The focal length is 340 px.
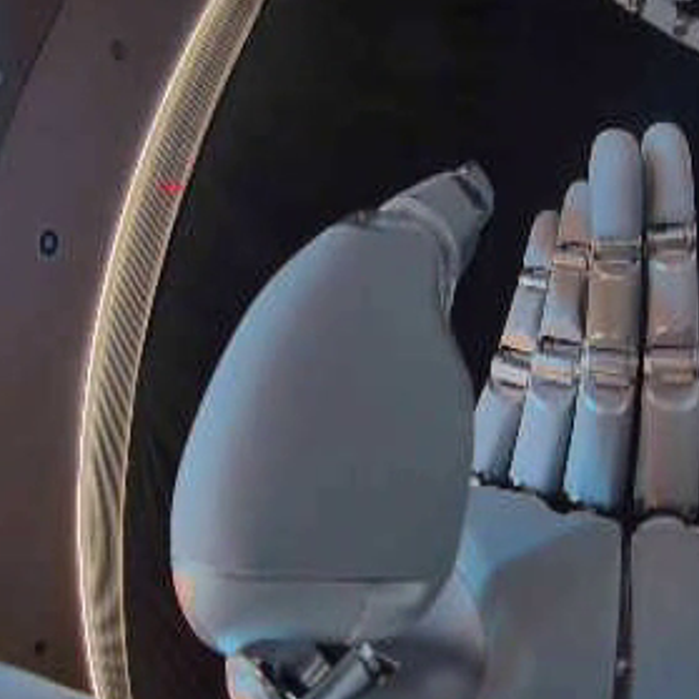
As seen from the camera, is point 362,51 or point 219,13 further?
point 219,13

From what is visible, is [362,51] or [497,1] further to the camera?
[362,51]

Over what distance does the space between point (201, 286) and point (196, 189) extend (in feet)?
1.248

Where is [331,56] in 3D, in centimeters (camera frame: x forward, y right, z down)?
(95.8, -9.9, -75.6)

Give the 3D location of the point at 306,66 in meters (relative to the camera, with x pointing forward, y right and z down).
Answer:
(1.022, -0.189, -0.765)

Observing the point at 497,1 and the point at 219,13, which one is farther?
the point at 219,13

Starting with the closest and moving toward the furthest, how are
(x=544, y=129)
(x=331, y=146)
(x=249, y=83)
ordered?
1. (x=544, y=129)
2. (x=331, y=146)
3. (x=249, y=83)

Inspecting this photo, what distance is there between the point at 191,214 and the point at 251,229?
415 millimetres

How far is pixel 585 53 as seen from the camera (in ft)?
1.674

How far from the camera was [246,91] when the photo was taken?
3.964 feet

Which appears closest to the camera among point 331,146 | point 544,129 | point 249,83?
point 544,129

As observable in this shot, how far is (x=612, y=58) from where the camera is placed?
471 mm

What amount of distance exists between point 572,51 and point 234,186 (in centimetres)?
107.2

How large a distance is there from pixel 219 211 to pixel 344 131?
0.522 meters

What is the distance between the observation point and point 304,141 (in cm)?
94.6

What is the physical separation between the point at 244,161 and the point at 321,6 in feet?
1.931

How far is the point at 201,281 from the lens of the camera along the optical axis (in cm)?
111.4

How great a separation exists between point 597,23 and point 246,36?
1.517m

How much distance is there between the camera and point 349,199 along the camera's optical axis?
81.1 centimetres

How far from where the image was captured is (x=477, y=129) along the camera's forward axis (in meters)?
0.645

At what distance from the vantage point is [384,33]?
85.2 centimetres

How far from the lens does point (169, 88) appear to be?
4.002 ft

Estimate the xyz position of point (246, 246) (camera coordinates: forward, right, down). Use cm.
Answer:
(100.7, -31.7, -23.7)
